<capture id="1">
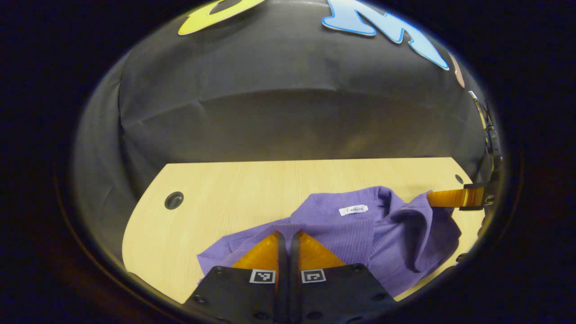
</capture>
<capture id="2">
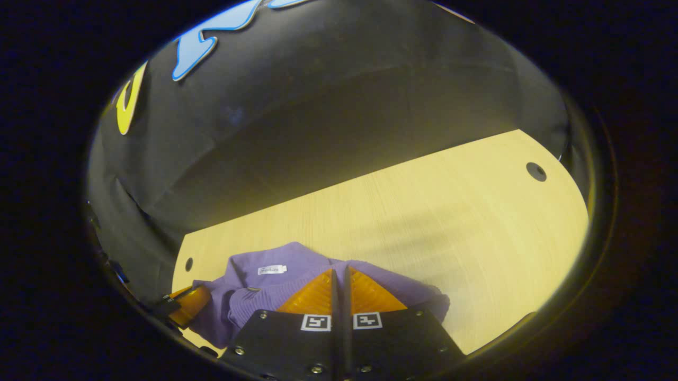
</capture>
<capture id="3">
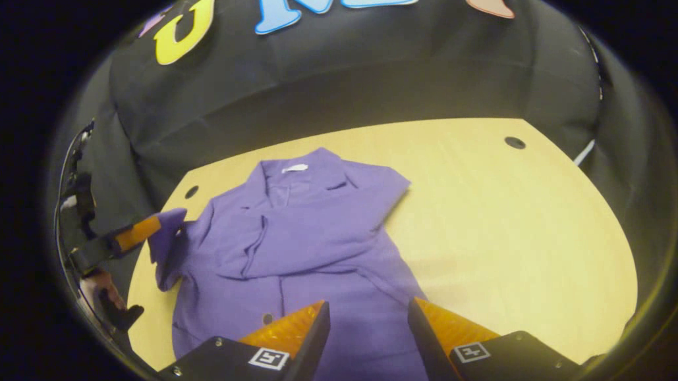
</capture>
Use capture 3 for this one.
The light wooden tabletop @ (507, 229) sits 22.1 cm from the camera.
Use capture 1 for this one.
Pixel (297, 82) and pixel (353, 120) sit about 14.2 cm from each other.
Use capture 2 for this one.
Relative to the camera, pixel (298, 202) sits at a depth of 33.3 cm.
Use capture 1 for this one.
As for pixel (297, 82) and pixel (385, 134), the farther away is pixel (385, 134).
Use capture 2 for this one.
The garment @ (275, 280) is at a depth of 20.8 cm.
